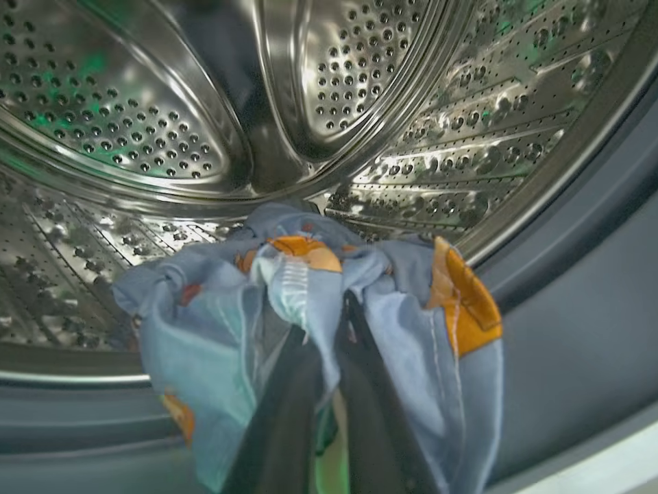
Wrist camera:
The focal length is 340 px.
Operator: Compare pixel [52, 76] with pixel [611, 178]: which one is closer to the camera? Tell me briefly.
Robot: That would be pixel [611, 178].
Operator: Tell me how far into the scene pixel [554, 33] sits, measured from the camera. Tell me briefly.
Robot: Around 24.3 cm.
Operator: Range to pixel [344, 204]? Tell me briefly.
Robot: About 40.4 cm from the camera.
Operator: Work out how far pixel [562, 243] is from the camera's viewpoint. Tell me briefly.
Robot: 13.6 cm or so.
